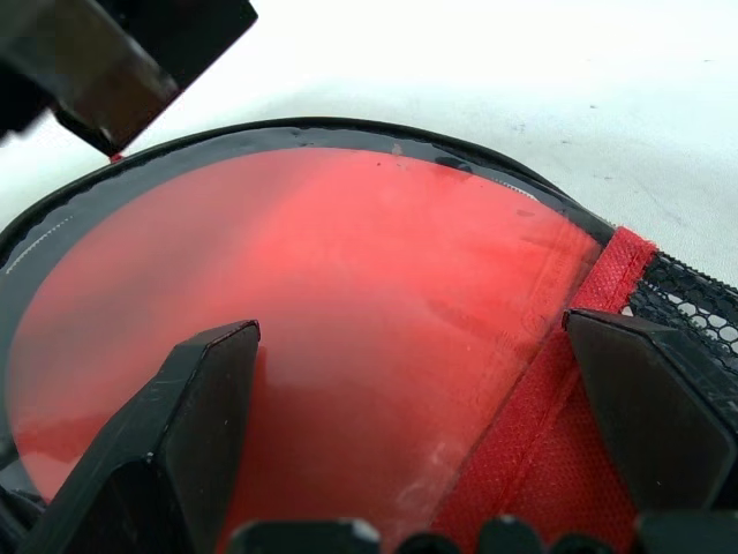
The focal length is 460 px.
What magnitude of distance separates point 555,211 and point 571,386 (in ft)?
0.19

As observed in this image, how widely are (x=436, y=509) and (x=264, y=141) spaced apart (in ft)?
0.42

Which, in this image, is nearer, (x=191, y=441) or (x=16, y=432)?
(x=191, y=441)

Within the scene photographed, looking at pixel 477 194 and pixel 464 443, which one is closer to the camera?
pixel 464 443

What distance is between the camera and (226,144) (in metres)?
0.16

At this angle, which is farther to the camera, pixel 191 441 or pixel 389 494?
pixel 389 494

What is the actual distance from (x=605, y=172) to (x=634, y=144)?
28mm

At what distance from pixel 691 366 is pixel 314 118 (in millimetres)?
141

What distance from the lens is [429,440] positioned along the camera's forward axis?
0.09 meters

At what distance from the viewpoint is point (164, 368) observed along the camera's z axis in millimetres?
73

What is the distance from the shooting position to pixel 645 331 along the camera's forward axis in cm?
7.6

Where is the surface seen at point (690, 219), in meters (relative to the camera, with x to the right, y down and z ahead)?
(0.111, -0.022, 0.156)

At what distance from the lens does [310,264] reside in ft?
0.41

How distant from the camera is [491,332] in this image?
111 mm

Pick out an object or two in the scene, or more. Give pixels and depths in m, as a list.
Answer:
- paddle (288, 313): 0.115 m

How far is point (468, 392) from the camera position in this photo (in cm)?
10.1

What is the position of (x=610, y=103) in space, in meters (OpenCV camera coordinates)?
(0.113, -0.084, 0.211)

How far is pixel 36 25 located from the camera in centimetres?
5.2
